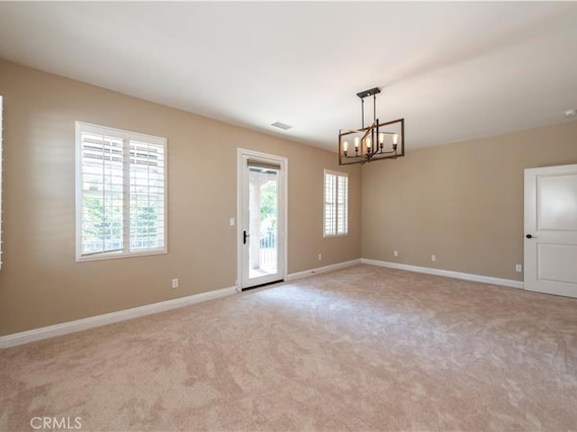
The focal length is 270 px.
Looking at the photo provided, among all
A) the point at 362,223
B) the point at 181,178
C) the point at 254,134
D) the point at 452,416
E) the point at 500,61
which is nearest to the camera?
the point at 452,416

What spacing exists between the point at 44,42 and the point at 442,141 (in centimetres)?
591

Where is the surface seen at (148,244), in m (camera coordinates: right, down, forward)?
(-1.80, 0.37, 3.61)

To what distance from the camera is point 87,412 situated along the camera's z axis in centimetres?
187

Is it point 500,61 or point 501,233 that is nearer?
point 500,61

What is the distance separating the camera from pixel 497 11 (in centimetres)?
189

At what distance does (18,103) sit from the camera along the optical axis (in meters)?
2.79

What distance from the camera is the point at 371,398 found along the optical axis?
192cm

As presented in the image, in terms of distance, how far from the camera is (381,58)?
2.49 meters

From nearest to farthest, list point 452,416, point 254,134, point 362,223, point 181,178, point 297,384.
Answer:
point 452,416
point 297,384
point 181,178
point 254,134
point 362,223

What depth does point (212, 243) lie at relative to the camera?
167 inches

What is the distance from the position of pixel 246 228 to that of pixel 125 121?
7.35ft

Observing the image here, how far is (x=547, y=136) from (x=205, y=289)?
602 cm

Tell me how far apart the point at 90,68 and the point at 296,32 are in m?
2.14

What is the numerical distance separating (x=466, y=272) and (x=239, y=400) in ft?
16.6

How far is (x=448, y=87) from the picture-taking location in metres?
3.06

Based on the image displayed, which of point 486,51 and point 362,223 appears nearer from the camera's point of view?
point 486,51

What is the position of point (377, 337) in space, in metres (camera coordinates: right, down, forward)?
(0.95, 1.28, 2.86)

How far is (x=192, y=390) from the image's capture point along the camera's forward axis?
2.05 metres

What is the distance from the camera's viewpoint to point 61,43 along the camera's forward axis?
243 cm

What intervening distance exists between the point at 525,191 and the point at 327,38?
4431mm

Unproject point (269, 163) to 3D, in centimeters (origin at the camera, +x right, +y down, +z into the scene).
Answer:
(-33, -95, 500)

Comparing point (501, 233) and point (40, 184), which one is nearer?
point (40, 184)
